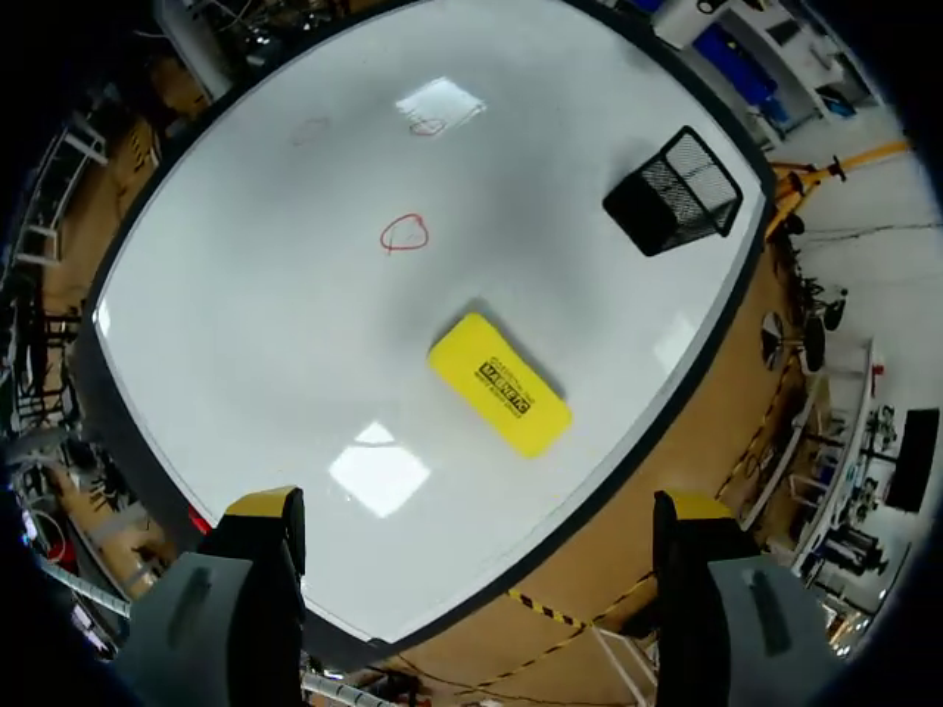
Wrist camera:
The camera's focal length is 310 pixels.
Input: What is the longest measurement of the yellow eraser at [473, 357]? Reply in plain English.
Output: About 10.7 centimeters.
